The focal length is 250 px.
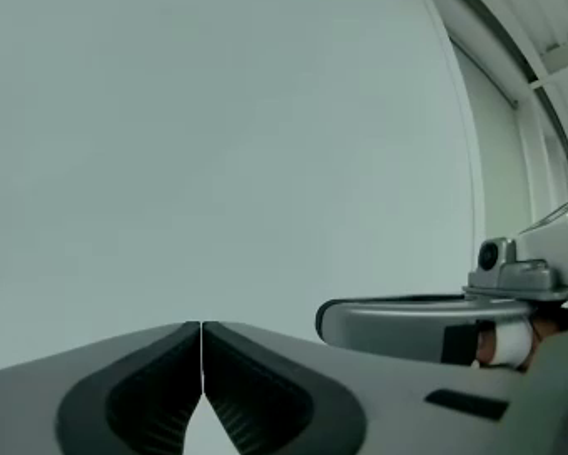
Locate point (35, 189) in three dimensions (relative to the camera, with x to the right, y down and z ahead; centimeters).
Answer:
(-32.2, -4.5, 22.5)

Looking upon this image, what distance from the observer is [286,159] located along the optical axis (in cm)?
40.9

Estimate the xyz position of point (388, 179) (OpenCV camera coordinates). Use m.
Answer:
(0.216, -0.093, 0.528)

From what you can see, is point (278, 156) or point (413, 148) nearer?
point (278, 156)

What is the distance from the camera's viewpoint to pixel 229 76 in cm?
36.8

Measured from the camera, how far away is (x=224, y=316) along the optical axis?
1.151 feet

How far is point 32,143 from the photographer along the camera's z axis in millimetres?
220

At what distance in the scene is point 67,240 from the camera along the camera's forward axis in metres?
0.25

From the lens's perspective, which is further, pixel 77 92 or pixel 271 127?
pixel 271 127

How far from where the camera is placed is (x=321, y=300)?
433 millimetres

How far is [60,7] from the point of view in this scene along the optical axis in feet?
0.73

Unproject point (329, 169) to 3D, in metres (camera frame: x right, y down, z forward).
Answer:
(0.083, -0.099, 0.451)

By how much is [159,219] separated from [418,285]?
549mm

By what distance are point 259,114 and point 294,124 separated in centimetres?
6.6

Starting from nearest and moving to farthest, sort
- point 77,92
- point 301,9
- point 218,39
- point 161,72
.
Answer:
point 77,92 → point 161,72 → point 218,39 → point 301,9

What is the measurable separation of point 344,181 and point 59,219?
0.46m

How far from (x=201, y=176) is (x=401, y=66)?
62.6 cm

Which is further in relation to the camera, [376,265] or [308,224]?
[376,265]

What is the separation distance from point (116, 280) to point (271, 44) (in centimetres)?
48.6

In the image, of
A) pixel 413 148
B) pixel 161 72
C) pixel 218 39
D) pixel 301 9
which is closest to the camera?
pixel 161 72

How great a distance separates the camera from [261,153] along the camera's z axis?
387 millimetres

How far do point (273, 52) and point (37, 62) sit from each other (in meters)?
0.41

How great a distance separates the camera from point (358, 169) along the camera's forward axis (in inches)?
19.13
